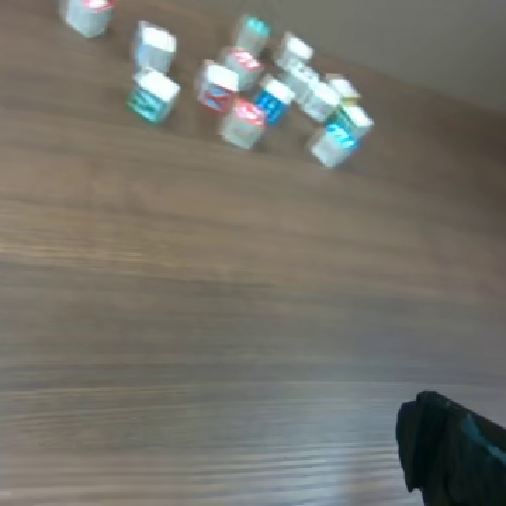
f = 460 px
Question: Measuring x from the photo's centre, increasing to the right, is the bee cube seen at column 89, row 26's horizontal error positive or negative?
A. negative B. positive
Answer: A. negative

Question: In a left-right flipped copy of this picture, which side would the bee cube seen at column 89, row 26 be on relative to the letter cube seen at column 217, row 79, right or left?
A. left B. right
Answer: B. right

